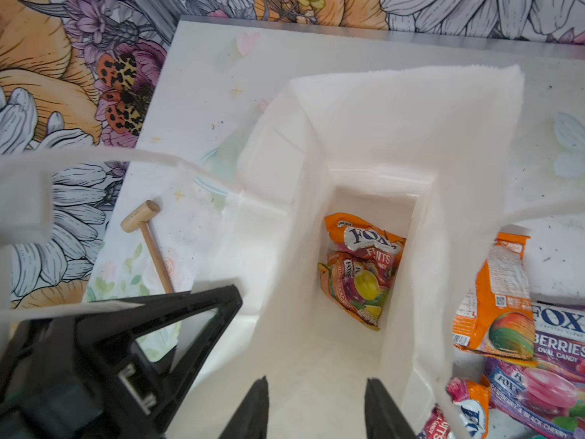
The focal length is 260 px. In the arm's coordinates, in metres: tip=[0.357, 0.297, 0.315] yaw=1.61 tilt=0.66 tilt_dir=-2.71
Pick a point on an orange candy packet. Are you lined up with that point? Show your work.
Orange candy packet: at (365, 257)
Where the gripper would land if it went straight down: (364, 318)
Offset right in the image ≈ 0.004 m
Offset up in the image ≈ 0.063 m
Image right, in the arm's axes = (cos(yaw), sin(yaw)) = (cos(1.61), sin(1.61)) = (-0.039, 0.999)
Image up, in the arm's axes = (-sin(yaw), cos(yaw)) = (-0.999, -0.039)
Move = offset right × image right + offset up × image up = 0.004 × (-0.039, 0.999) + 0.063 × (-0.999, -0.039) = (-0.063, 0.002) m
Target = tip + move = (0.357, 0.297) + (-0.063, 0.002) = (0.294, 0.299) m
Length of the move = √((-0.063)² + 0.002²) = 0.063 m
Lined up (within 0.02 m)? 0.063 ≥ 0.02, so no
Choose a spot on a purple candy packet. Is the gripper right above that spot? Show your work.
Purple candy packet: at (570, 348)
Where the gripper would land if it went straight down: (364, 318)
Offset right in the image ≈ 0.221 m
Offset up in the image ≈ -0.032 m
Image right, in the arm's axes = (cos(yaw), sin(yaw)) = (cos(1.61), sin(1.61)) = (-0.039, 0.999)
Image up, in the arm's axes = (-sin(yaw), cos(yaw)) = (-0.999, -0.039)
Move = offset right × image right + offset up × image up = 0.221 × (-0.039, 0.999) + (-0.032) × (-0.999, -0.039) = (0.023, 0.222) m
Target = tip + move = (0.357, 0.297) + (0.023, 0.222) = (0.380, 0.519) m
Length of the move = √(0.023² + 0.222²) = 0.223 m
Lined up (within 0.02 m)? 0.223 ≥ 0.02, so no
